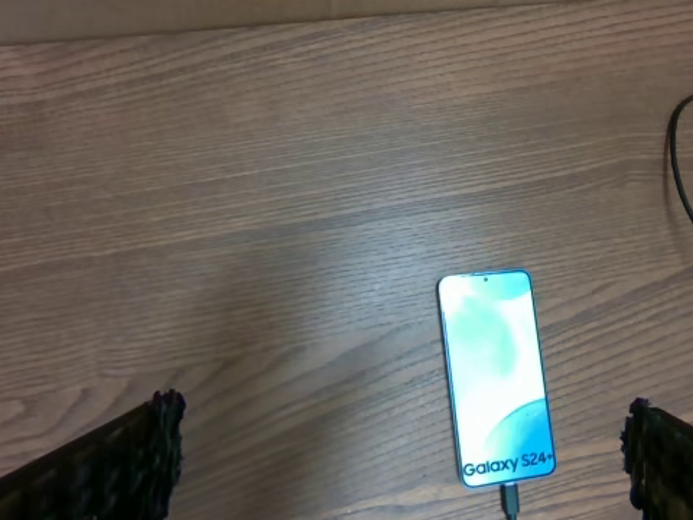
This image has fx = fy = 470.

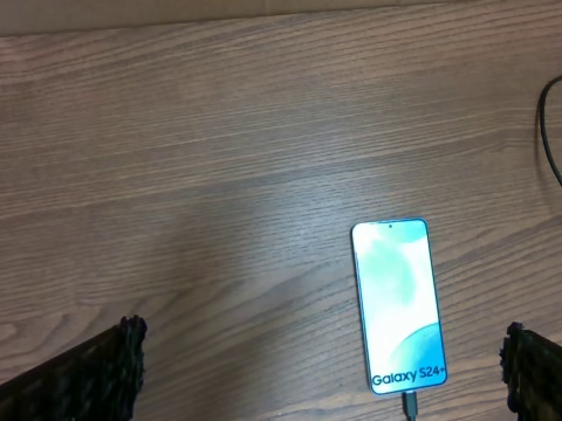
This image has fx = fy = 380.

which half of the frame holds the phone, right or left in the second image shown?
Right
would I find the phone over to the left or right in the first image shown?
Right
